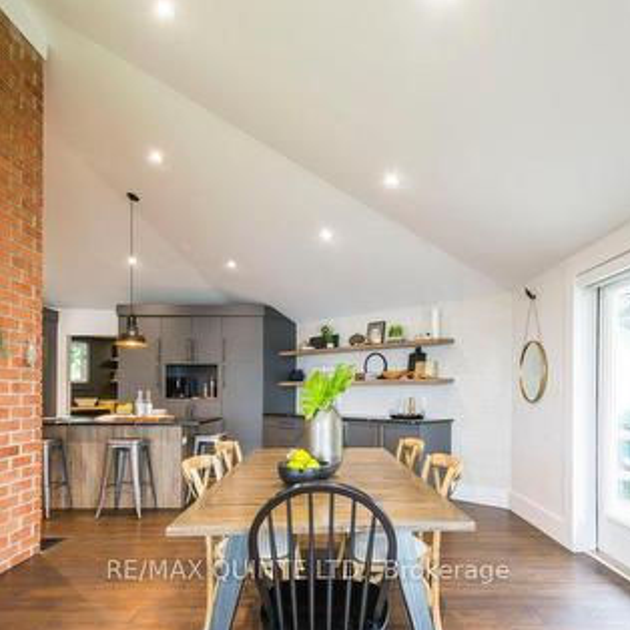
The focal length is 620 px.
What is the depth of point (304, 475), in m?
2.828
